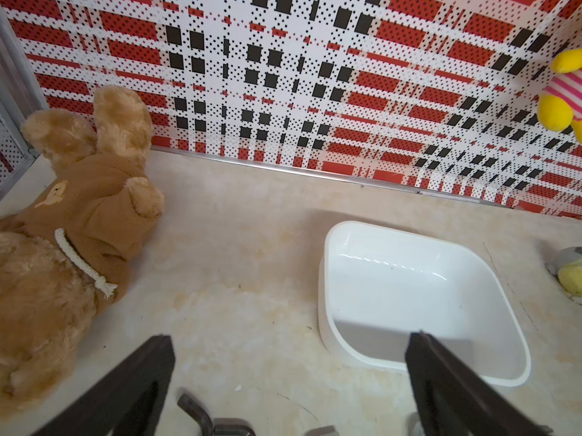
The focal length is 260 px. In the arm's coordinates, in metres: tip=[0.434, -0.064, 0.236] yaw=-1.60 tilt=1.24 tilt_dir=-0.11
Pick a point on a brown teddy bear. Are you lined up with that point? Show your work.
Brown teddy bear: at (18, 284)
Going straight down, the gripper lands at: (237, 421)
Gap right in the picture ≈ -0.186 m
Gap up in the picture ≈ 0.067 m
Picture right, in the arm's axes = (cos(yaw), sin(yaw)) = (cos(-1.60), sin(-1.60)) = (-0.029, -1.000)
Picture up, in the arm's axes = (-sin(yaw), cos(yaw)) = (1.000, -0.029)
Move = gap right × picture right + gap up × picture up = -0.186 × (-0.029, -1.000) + 0.067 × (1.000, -0.029) = (0.072, 0.184) m
New position = tip + move = (0.434, -0.064) + (0.072, 0.184) = (0.506, 0.120) m
Length of the move = √(0.072² + 0.184²) = 0.198 m
Lined up (within 0.02 m)? 0.198 ≥ 0.02, so no
